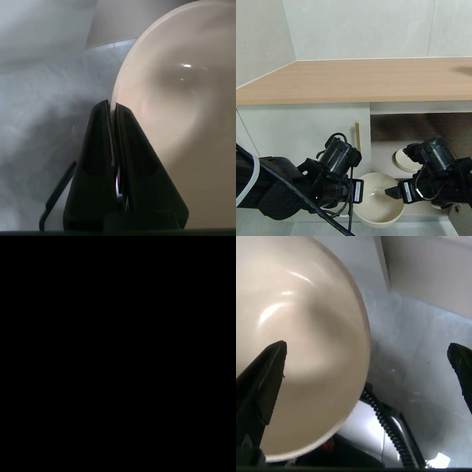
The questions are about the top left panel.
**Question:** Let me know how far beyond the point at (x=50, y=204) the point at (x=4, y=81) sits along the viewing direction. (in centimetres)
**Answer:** 15.0 centimeters

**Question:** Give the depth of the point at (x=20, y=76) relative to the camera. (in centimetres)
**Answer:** 63.5 centimeters

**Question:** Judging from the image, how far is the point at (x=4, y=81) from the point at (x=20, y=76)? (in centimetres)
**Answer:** 4.9 centimeters

